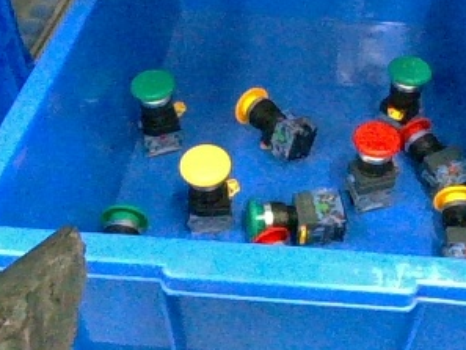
1. Looking through the camera, which side of the yellow button at pixel [204, 165] does the red button at pixel [377, 142] not sit on, left or right?
left
2. If a vertical line swept across the image from right to left, which would it hit last: the red button at pixel [377, 142] or the yellow button at pixel [204, 165]?
the yellow button
